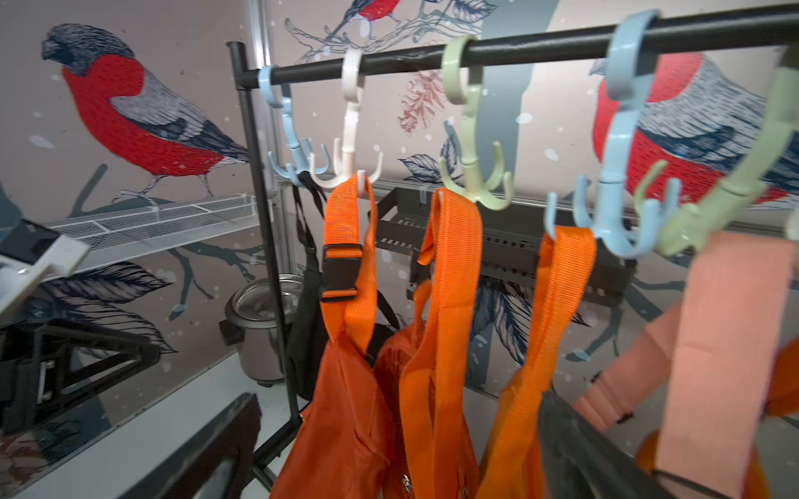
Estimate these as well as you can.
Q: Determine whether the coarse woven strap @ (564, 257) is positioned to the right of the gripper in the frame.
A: yes
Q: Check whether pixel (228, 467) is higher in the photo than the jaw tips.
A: no
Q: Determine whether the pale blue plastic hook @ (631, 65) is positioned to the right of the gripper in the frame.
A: yes
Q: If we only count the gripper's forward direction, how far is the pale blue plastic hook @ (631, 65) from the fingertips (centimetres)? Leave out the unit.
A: 11.9
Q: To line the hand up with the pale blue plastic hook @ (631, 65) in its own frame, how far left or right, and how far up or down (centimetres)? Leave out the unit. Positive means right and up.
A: [12.8, 10.3]
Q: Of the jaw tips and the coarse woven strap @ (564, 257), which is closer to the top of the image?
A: the coarse woven strap @ (564, 257)
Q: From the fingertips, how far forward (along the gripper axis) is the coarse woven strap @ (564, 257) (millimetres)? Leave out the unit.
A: 101
